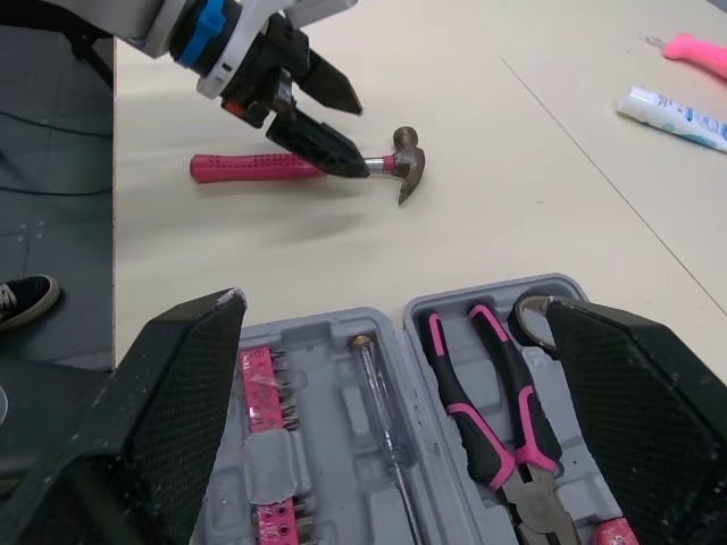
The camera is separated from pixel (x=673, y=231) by 34.8 cm.
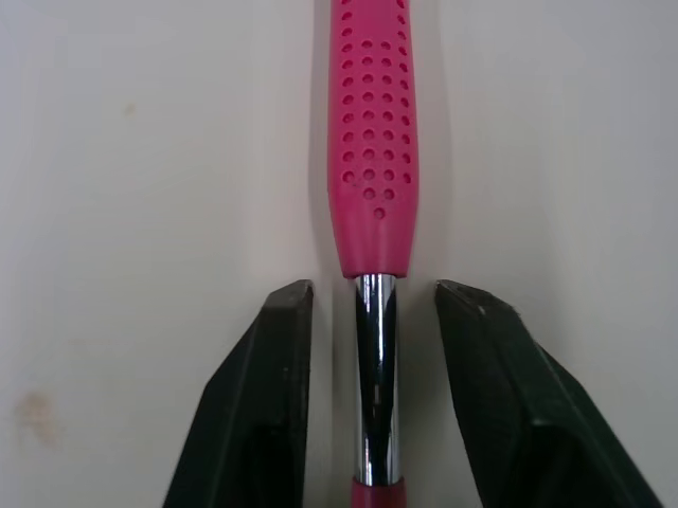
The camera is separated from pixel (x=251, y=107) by 11.2 cm.
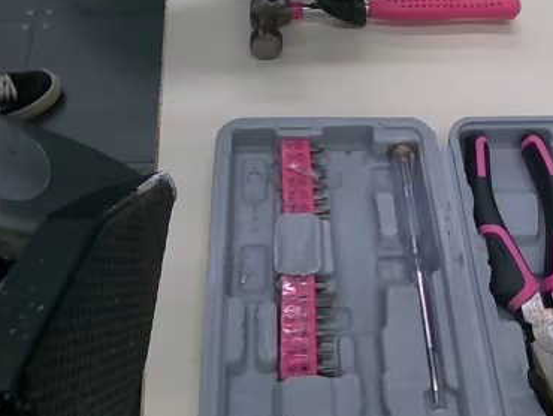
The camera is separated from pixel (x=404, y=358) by 25.9 cm.
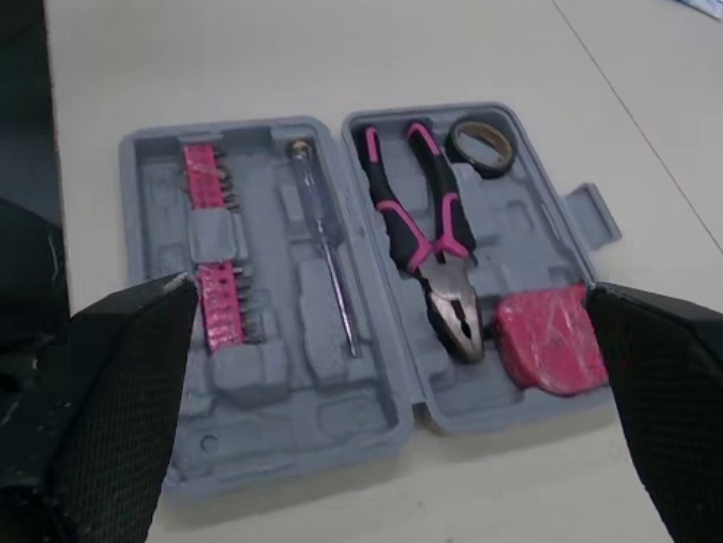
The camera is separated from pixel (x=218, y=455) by 25.4 cm.
